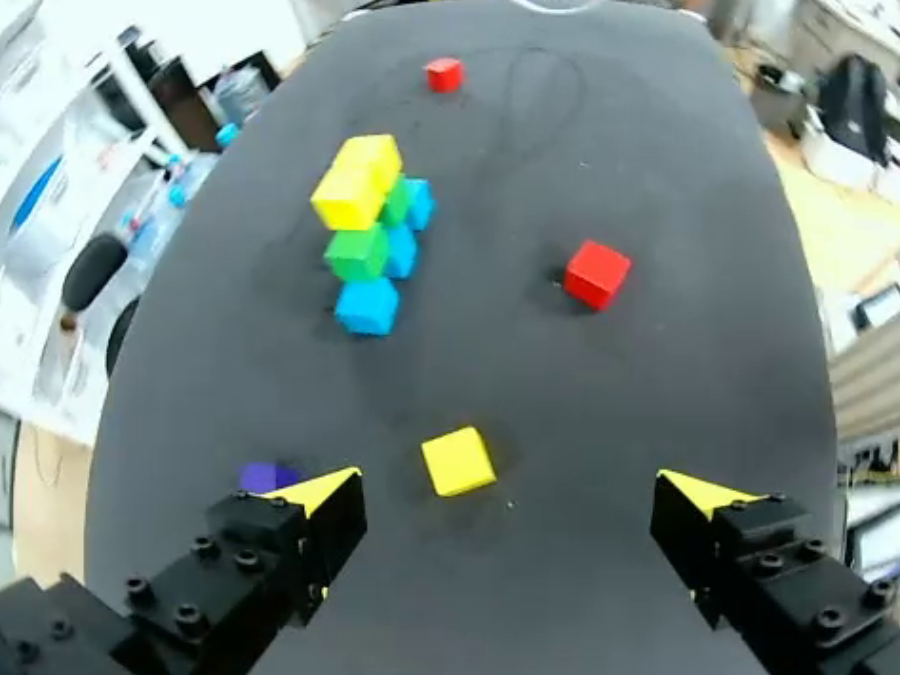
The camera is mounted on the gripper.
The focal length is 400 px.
Operator: Panning a tight window horizontally from the bright yellow cube near (371, 154) toward the red cube near (596, 272): is that a pan to the left or right?
Robot: right
Operator: If you swept your gaze across the photo from one side edge to the other, which edge, left or right, should you start from to reach the red cube near (596, 272) as late as possible?
Robot: left
